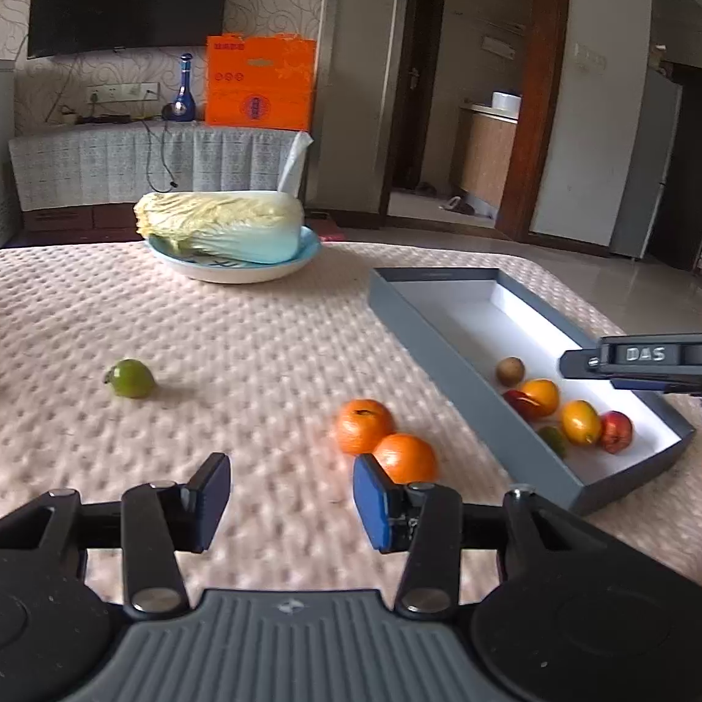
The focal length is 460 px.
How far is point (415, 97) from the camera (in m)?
3.027
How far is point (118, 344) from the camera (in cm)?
36.5
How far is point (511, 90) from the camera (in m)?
2.978
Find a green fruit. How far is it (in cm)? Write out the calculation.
Location: (132, 380)
Edges: (117, 363), (145, 397)
Size in the image = √((145 - 117)² + (397 - 363)²) = 44 px
Actual size ≈ 3.1 cm
Distance = focal length · actual size / size in the image = 460 · 3.1 / 44 = 32.4 cm
